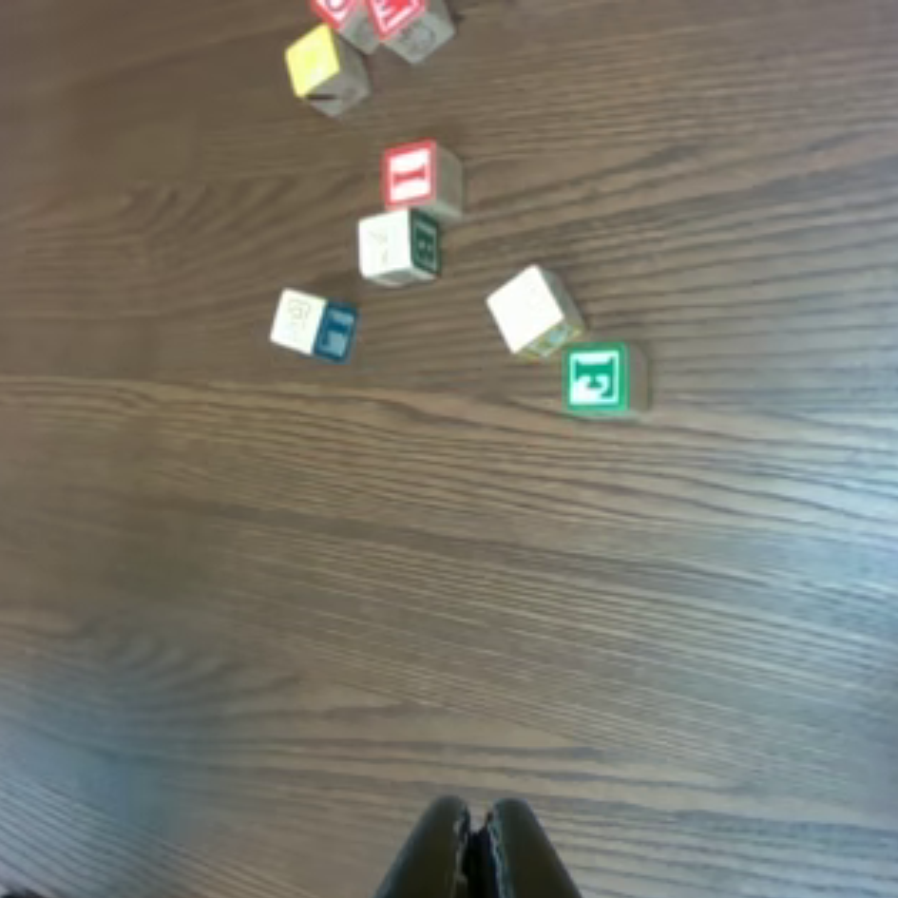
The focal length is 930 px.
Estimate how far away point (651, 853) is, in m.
0.425
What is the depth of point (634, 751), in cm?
42.9
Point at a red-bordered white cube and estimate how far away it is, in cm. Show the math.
Pixel: (420, 169)
Opposite edges: (383, 181), (463, 181)
Span in the image = 463 - 383 = 80 px
Real span ≈ 4.0 cm
Depth = focal length × real span / span in the image = 930 × 4.0 / 80 = 46.5 cm
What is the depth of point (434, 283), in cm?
48.3
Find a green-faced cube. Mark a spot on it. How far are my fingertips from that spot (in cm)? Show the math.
Where the fingertips would meet: pixel (471, 849), depth ≈ 9.5 cm
Green-faced cube: pixel (403, 238), depth ≈ 45.8 cm
Forward = object depth - fingertip depth = 45.8 - 9.5 = 36.3 cm
Right of the fingertips ≈ -3.5 cm
Down from the fingertips ≈ -16.9 cm
Total distance = √(forward² + right² + down²) = √(36.3² + (-3.5)² + (-16.9)²) = 40.2 cm
